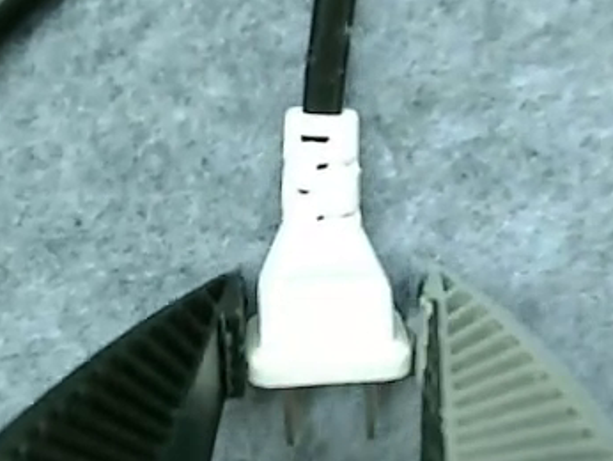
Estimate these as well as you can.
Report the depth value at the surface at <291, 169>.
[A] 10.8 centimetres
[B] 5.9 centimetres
A

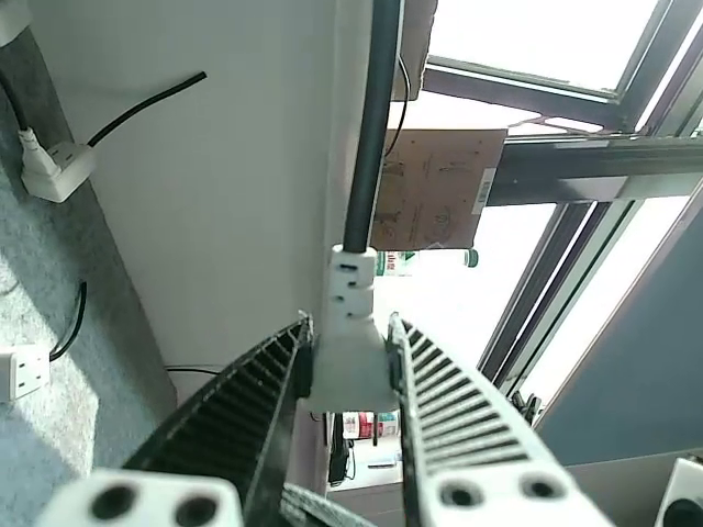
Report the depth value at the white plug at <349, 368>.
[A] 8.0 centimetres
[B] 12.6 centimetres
B

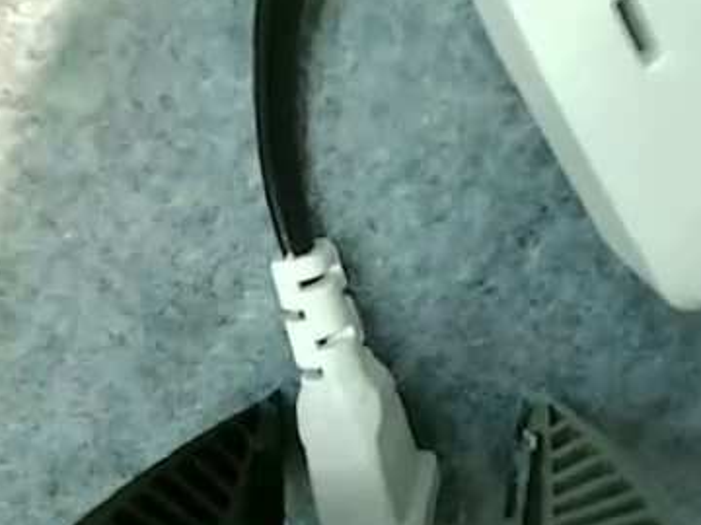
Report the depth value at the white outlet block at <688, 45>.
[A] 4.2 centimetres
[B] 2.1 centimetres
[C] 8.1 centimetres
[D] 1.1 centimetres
C

